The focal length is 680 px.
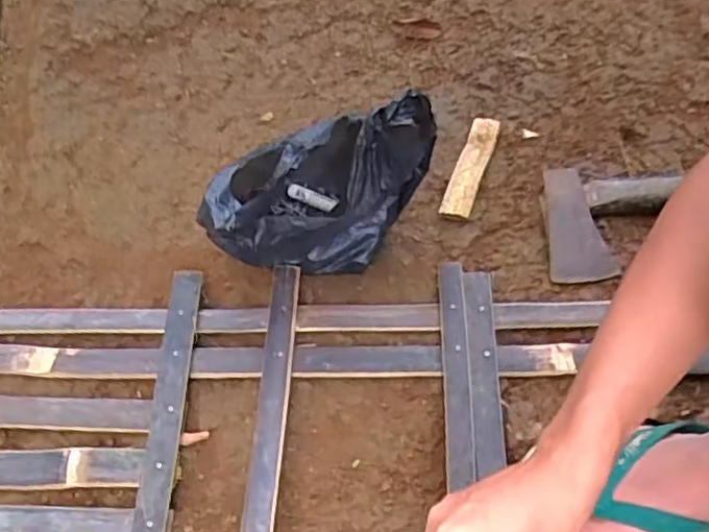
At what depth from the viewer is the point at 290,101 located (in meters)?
0.822

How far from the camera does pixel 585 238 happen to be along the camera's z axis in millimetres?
686

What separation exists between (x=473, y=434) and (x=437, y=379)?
0.070 m

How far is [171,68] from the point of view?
861 millimetres

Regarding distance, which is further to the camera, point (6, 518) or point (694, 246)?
point (6, 518)

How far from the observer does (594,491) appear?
415mm

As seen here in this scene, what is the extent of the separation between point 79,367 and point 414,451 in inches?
12.70

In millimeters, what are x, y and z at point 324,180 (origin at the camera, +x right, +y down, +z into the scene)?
(-32, -90, 720)

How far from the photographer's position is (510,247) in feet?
2.304

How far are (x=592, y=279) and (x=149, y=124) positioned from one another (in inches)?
21.13

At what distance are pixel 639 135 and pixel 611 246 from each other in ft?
0.534

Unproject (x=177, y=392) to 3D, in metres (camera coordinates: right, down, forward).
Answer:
(-0.157, 0.113, 0.600)

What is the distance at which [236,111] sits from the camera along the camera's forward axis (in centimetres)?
82.5

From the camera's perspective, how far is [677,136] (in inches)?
30.34

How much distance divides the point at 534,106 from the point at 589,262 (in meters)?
0.218

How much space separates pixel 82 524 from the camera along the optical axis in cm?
56.2

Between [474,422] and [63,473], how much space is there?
14.08 inches

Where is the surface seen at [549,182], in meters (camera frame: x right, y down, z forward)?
(0.199, -0.086, 0.698)

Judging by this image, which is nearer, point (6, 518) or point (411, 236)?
point (6, 518)

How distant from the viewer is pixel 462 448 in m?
0.565

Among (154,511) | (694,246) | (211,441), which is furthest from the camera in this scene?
(211,441)

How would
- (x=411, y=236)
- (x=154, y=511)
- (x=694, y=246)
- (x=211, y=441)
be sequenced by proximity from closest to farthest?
(x=694, y=246)
(x=154, y=511)
(x=211, y=441)
(x=411, y=236)

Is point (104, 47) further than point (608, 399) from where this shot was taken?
Yes
